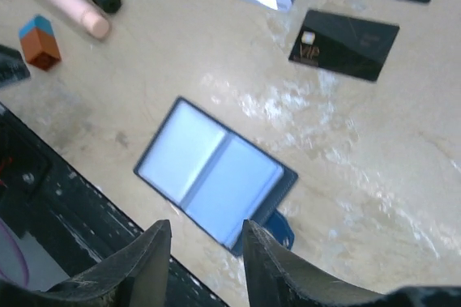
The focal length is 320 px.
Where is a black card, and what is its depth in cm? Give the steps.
Position in the image: (337, 43)
Endpoints: (300, 32), (387, 54)
Apparent size = √((387 - 300)² + (54 - 32)²) = 90 px
True size ≈ 8.3 cm
Distance = focal length × true size / apparent size = 320 × 8.3 / 90 = 29.5 cm
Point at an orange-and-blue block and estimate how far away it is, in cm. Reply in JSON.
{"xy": [40, 49], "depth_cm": 40.2}
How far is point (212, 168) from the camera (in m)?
0.329
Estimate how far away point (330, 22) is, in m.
0.300
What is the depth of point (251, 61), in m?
0.328
